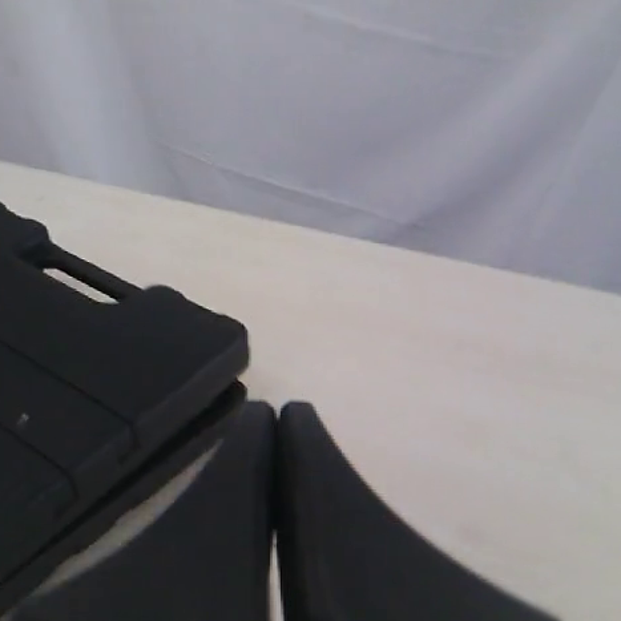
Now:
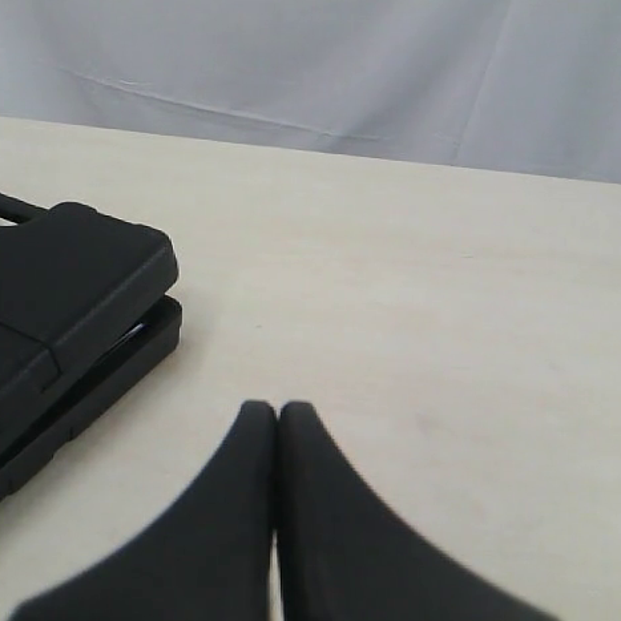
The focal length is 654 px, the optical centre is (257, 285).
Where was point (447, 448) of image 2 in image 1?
[490, 565]
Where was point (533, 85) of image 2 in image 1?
[602, 198]
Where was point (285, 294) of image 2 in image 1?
[342, 385]
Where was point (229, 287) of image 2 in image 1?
[290, 372]
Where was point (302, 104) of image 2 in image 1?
[372, 192]
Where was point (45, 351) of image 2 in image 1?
[128, 429]
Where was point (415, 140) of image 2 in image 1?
[479, 237]
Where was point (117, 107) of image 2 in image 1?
[197, 177]
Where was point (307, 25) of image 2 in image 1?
[385, 121]
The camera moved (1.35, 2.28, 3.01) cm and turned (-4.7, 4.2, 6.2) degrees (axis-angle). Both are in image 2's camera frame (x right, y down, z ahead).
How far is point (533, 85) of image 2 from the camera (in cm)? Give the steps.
Match in image 1: (602, 198)
Lens distortion: small
Without the rotation = (602, 198) rotated by (4.7, -4.2, -6.2) degrees = (534, 113)
Shift in y = 113 - 85 = 28 px
Pixels from centre = 113 - 285 = -172 px
Depth = (focal length * move down - pixels from centre * move ahead) / shift = (654 * 2.28 - (-172) * 3.01) / 28 = (1491.12 - (-517.72)) / 28 = 2008.84 / 28 = 71.7 cm
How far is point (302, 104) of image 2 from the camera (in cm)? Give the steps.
Match in image 1: (372, 192)
Lens distortion: small
Without the rotation = (372, 192) rotated by (4.7, -4.2, -6.2) degrees = (311, 128)
Shift in y = 128 - 104 = 24 px
Pixels from centre = 128 - 285 = -157 px
Depth = (focal length * move down - pixels from centre * move ahead) / shift = (654 * 2.28 - (-157) * 3.01) / 24 = (1491.12 - (-472.57)) / 24 = 1963.69 / 24 = 81.8 cm
